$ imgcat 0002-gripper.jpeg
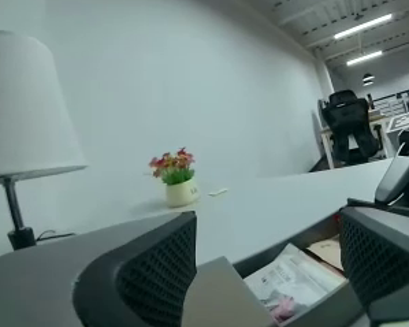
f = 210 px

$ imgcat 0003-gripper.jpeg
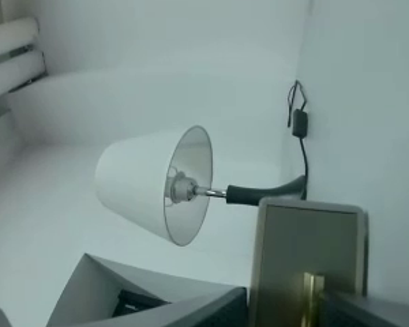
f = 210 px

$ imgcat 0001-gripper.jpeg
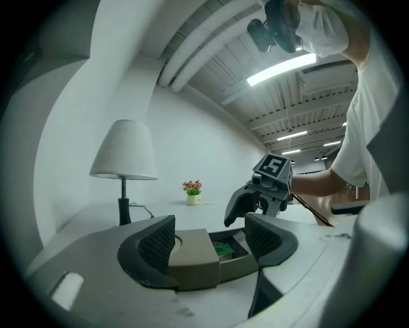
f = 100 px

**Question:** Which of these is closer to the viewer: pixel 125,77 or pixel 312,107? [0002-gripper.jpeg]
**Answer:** pixel 125,77

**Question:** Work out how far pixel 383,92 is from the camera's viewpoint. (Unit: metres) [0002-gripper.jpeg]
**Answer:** 3.12 m

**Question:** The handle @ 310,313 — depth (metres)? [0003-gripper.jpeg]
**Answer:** 0.08 m

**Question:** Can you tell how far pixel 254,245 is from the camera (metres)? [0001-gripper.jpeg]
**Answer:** 0.06 m

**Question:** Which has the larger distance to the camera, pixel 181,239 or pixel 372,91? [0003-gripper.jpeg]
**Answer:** pixel 181,239

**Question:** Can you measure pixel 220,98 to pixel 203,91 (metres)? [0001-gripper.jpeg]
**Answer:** 0.51 m

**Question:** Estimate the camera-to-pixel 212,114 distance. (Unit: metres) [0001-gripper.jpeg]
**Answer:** 1.98 m

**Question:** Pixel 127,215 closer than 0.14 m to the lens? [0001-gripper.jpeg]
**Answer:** no

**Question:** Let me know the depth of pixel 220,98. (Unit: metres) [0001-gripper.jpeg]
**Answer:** 2.16 m

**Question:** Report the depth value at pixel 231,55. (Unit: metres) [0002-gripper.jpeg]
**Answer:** 1.93 m

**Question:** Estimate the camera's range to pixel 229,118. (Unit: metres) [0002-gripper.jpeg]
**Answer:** 1.84 m

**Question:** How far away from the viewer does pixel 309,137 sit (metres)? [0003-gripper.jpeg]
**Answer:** 0.33 m

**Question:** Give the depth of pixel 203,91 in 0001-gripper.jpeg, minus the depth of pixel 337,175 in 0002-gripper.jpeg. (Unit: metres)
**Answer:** 1.34 m

